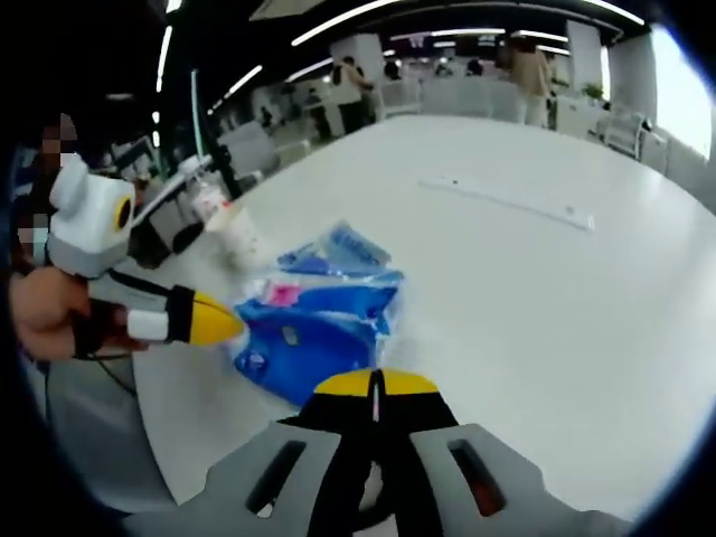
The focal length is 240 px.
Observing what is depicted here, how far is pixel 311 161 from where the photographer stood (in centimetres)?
63.1

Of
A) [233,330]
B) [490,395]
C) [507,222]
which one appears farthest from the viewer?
[507,222]

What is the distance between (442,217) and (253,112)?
4512mm

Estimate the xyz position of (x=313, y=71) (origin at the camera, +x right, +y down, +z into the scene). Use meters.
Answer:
(-0.942, -3.339, 3.034)

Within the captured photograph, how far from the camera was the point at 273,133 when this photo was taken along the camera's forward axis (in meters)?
3.38

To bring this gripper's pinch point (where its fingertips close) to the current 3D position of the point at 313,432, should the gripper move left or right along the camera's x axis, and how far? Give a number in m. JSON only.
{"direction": "left", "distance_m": 0.027}

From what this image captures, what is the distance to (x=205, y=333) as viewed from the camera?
0.439 ft

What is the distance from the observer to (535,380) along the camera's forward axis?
131mm

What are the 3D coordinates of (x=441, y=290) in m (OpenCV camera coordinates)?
(0.070, 0.026, 0.217)

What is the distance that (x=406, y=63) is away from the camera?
2.45m

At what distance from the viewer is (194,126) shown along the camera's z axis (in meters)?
0.38

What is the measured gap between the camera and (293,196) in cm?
46.4

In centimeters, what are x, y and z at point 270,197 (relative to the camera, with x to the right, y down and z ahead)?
(-22.6, -15.3, 50.2)

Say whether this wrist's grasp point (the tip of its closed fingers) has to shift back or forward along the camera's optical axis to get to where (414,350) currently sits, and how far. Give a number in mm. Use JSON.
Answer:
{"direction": "forward", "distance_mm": 53}

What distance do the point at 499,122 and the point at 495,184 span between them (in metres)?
0.56

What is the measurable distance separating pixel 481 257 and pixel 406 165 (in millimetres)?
298

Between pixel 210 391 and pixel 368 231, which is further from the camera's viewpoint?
pixel 368 231

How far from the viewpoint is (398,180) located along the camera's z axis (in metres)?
0.40

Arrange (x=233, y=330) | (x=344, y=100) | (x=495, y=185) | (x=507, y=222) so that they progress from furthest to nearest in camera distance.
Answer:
1. (x=344, y=100)
2. (x=495, y=185)
3. (x=507, y=222)
4. (x=233, y=330)

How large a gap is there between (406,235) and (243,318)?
0.671 ft

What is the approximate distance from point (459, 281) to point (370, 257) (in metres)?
0.09

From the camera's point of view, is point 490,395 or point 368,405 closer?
point 368,405

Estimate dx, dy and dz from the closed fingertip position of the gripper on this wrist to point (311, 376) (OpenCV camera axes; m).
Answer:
(-0.050, 0.023, 0.020)

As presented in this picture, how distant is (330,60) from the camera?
293.9 cm

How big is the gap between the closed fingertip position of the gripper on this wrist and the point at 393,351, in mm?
59

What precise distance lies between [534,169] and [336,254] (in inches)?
16.05

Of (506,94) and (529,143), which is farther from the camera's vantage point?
(506,94)
